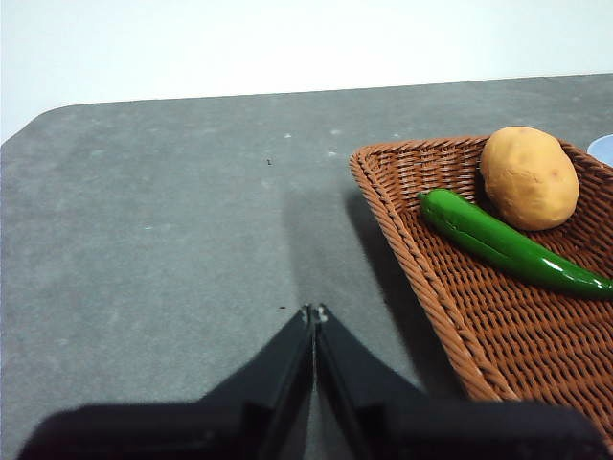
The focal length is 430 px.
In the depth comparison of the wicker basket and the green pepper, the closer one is the wicker basket.
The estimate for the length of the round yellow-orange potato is four inches.
